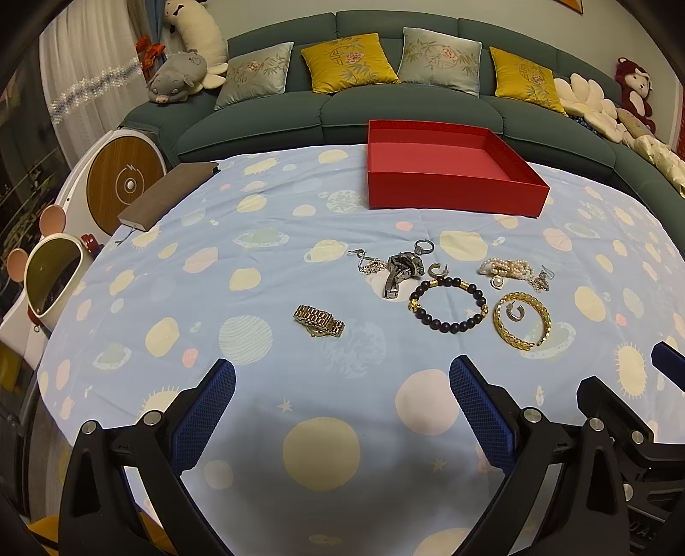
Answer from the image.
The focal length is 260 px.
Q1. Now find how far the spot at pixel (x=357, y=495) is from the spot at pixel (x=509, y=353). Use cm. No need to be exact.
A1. Roughly 15 cm.

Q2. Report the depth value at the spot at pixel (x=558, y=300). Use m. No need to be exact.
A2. Roughly 0.20 m.

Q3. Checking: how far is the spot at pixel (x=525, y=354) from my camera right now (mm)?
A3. Roughly 174 mm.

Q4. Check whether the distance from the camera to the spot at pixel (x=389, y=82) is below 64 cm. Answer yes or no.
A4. No.

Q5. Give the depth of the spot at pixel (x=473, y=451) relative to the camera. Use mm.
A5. Roughly 136 mm.

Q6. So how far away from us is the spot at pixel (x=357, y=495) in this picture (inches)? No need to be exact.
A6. Roughly 5 in.

